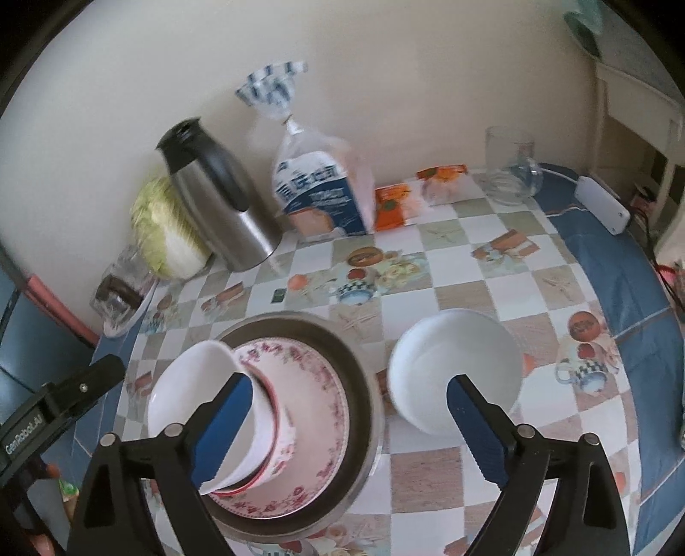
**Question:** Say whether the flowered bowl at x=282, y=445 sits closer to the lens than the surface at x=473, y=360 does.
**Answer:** Yes.

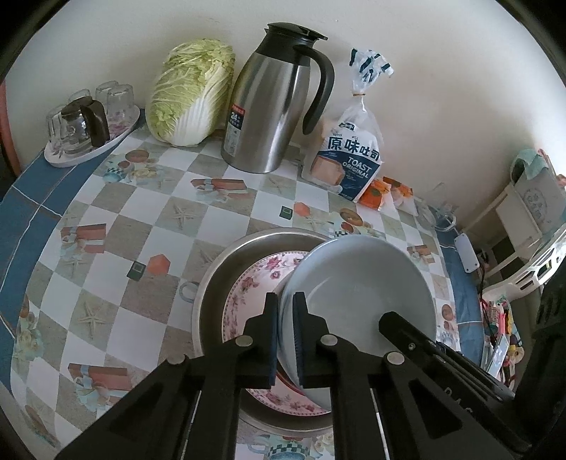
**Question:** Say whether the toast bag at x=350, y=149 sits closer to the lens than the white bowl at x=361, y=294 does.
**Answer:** No.

